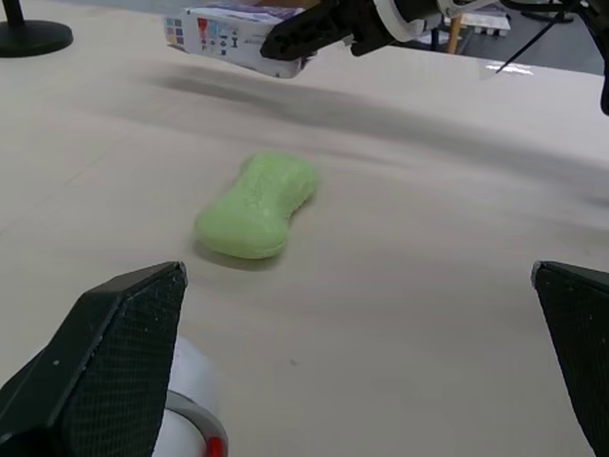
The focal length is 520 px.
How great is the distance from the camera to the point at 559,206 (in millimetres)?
328

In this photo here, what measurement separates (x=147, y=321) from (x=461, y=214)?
0.263 metres

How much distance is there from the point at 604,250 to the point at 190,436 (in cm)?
25.7

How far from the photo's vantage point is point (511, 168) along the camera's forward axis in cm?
36.4

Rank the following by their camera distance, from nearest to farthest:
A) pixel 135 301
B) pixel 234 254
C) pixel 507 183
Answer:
1. pixel 135 301
2. pixel 234 254
3. pixel 507 183

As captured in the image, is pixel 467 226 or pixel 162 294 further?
pixel 467 226

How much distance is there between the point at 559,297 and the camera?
92mm

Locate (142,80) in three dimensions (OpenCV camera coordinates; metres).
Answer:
(-0.142, -0.130, 0.461)

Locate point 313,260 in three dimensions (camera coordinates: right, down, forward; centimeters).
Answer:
(0.5, 1.7, 27.3)

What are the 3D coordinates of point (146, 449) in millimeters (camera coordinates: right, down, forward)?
(-24, 34, 78)

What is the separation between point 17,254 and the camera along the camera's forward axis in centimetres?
26.4

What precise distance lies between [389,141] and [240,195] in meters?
0.158

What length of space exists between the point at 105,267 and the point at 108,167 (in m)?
0.106

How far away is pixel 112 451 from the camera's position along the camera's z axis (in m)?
0.067

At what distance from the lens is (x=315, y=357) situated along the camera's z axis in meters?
0.214

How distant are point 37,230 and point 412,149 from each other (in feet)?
0.826

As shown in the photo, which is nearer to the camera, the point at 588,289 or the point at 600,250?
the point at 588,289

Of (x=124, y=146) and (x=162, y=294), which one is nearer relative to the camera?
(x=162, y=294)

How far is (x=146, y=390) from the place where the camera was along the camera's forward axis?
3.11 inches

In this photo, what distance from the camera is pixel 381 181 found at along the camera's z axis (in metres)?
0.340

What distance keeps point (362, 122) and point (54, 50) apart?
1.046ft

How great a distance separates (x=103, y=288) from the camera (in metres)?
0.080

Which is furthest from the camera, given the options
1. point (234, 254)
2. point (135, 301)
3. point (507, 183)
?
point (507, 183)
